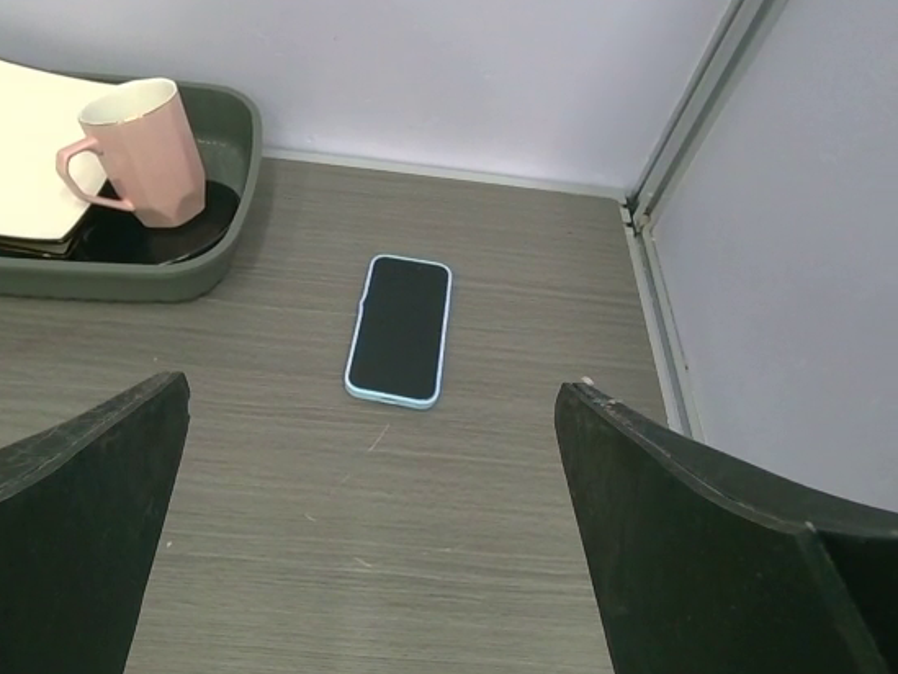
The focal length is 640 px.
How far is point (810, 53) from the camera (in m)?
0.480
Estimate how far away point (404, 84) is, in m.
0.645
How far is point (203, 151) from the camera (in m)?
0.658
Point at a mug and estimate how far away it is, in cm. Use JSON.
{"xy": [141, 148], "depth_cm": 51.1}
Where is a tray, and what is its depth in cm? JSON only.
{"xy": [18, 274], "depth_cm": 49.8}
